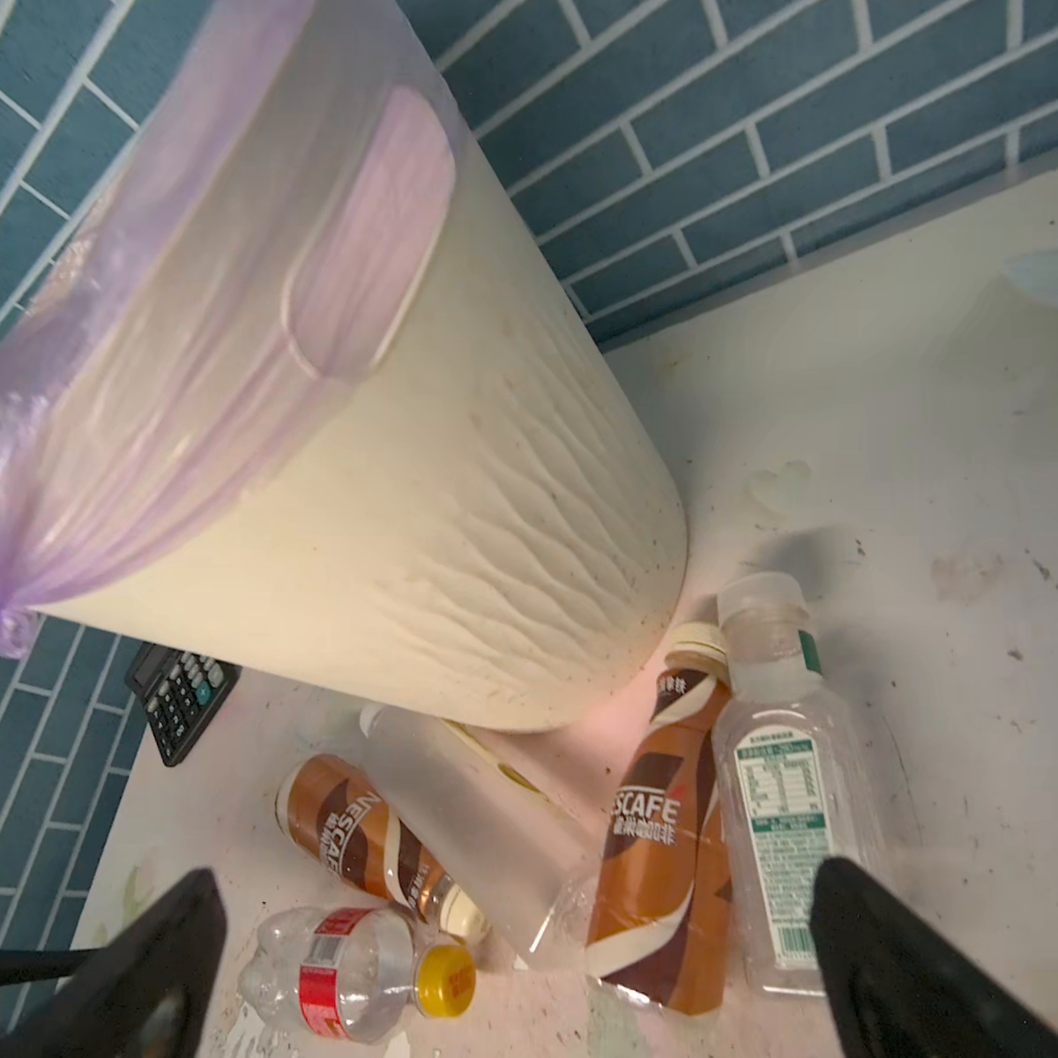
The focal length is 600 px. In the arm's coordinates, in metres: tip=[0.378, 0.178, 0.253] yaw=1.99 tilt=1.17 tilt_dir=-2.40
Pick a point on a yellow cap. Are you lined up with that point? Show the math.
Yellow cap: at (445, 967)
Going straight down, the gripper lands at: (836, 949)
Error right in the picture ≈ -0.185 m
Error up in the picture ≈ -0.003 m
Picture right, in the arm's axes = (cos(yaw), sin(yaw)) = (cos(1.99), sin(1.99)) = (-0.407, 0.913)
Picture up, in the arm's axes = (-sin(yaw), cos(yaw)) = (-0.913, -0.407)
Move = error right · picture right + error up · picture up = -0.185 · (-0.407, 0.913) + (-0.003) · (-0.913, -0.407) = (0.078, -0.168) m
New position = tip + move = (0.378, 0.178) + (0.078, -0.168) = (0.456, 0.010) m
Length of the move = √(0.078² + (-0.168)²) = 0.185 m
Lined up (within 0.02 m)? 0.185 ≥ 0.02, so no
